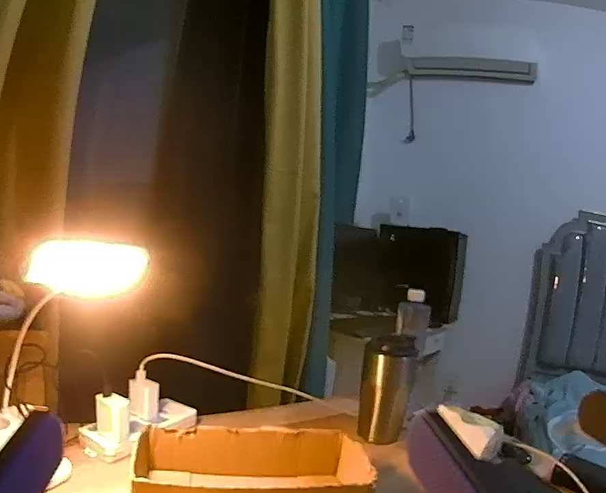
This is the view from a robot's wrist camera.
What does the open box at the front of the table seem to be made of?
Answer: Brown cardboard
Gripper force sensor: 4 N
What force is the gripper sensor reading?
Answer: The gripper force sensor reads 4 N.
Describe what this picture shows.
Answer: A dim bedroom is seen from a table holding a glowing lamp, plugged-in chargers, an open box and a tumbler, with curtains, a wall-mounted air conditioner and a bed behind.
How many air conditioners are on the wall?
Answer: One
Estimate the distance from the camera to the steel tumbler at 385,390. I need it in m.
Answer: 0.60 meters
